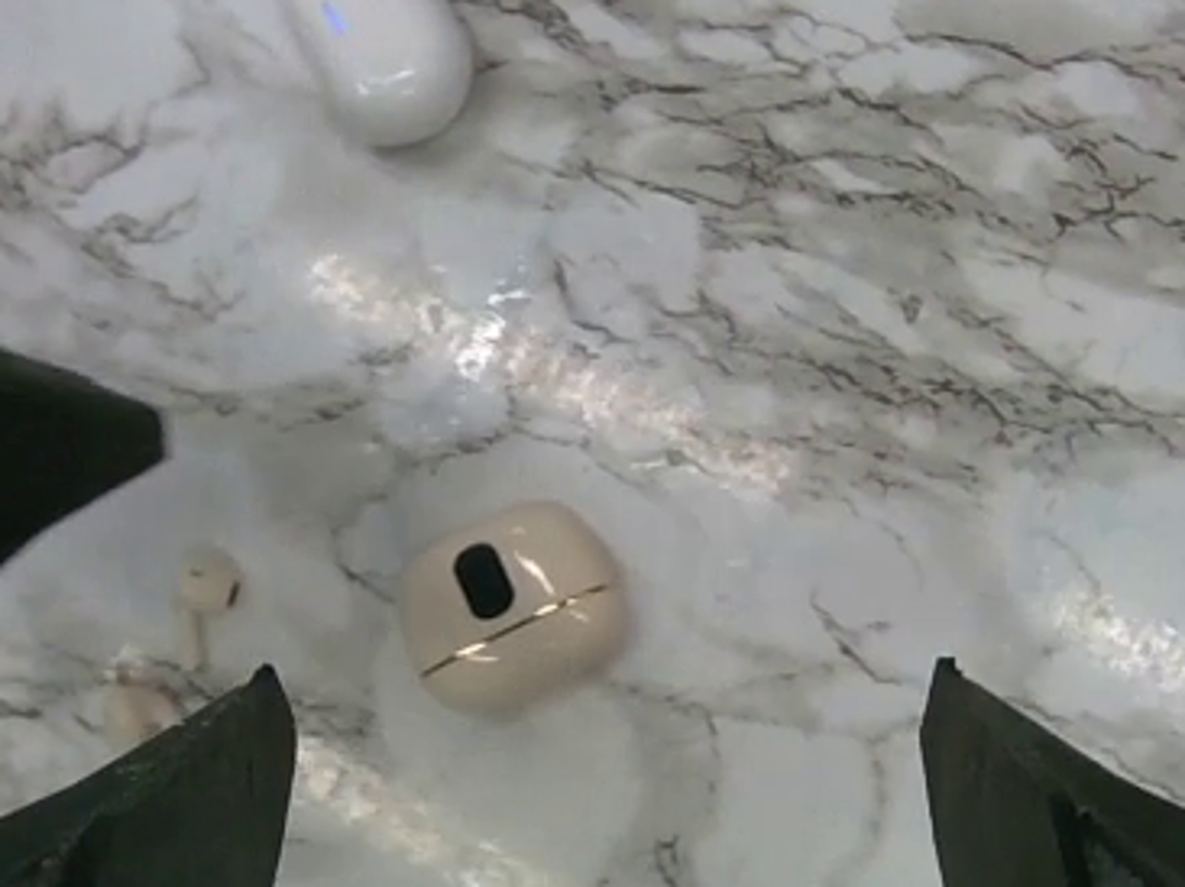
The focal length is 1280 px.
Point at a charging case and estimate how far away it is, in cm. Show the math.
Pixel: (513, 603)
Endpoints: (411, 659), (614, 558)
Apparent span = √((614 - 411)² + (659 - 558)²) = 227 px
True span ≈ 5.6 cm
Depth = focal length × true span / apparent span = 1280 × 5.6 / 227 = 31.6 cm
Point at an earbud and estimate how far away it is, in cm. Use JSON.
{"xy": [212, 581], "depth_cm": 33.6}
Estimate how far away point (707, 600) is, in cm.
32.2
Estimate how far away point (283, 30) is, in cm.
35.6
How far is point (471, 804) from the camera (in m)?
0.327
